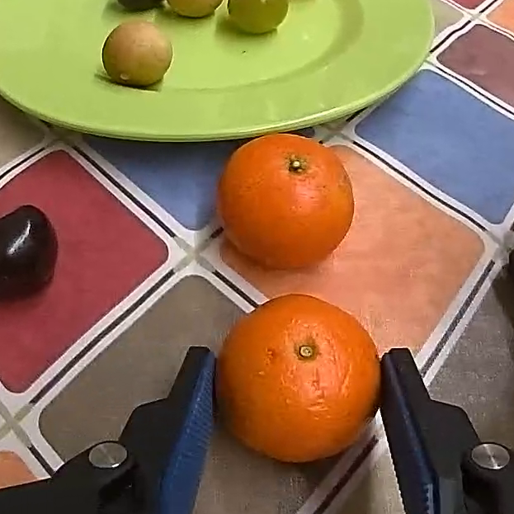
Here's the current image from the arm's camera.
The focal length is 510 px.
Teleop here, how wide is the orange fruit at (296, 365) so I can set the jaws? -> Around 1.5 in.
